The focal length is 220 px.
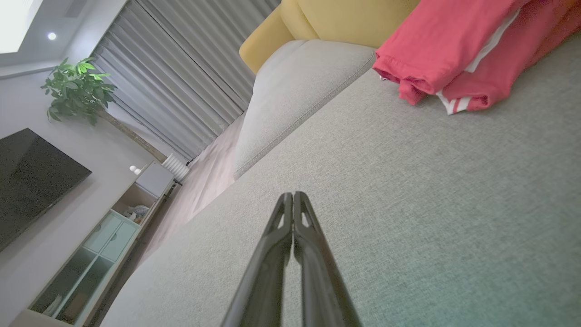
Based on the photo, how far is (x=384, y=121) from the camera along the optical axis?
239 mm

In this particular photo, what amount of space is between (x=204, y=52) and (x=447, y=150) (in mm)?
3763

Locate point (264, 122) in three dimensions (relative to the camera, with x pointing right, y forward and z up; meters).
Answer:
(-0.080, 0.685, 0.181)

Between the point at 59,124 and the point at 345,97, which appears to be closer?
the point at 345,97

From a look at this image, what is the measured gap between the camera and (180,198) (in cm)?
262.9

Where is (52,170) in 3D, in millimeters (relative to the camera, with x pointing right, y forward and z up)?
(-2317, 2079, 112)

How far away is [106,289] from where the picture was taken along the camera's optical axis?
1739 millimetres

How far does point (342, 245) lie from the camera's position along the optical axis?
0.578ft

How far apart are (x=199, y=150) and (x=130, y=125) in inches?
42.02

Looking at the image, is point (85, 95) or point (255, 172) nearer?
point (255, 172)

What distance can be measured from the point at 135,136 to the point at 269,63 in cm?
226.5

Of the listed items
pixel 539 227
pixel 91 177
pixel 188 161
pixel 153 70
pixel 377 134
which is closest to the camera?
pixel 539 227

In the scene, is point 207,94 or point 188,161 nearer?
point 207,94

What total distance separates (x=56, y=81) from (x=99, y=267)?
2224 millimetres

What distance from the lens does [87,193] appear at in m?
2.310

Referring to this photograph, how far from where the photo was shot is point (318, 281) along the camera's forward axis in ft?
0.203

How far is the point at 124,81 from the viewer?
3271 mm

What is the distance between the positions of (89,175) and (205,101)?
1.868 meters

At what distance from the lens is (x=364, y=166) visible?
0.700 feet

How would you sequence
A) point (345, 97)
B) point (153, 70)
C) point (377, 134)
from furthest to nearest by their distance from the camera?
point (153, 70)
point (345, 97)
point (377, 134)

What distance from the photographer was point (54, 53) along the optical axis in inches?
108.82

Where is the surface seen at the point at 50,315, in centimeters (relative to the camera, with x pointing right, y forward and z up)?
(-170.7, 147.4, -95.1)

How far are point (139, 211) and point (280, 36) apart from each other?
2.495 meters
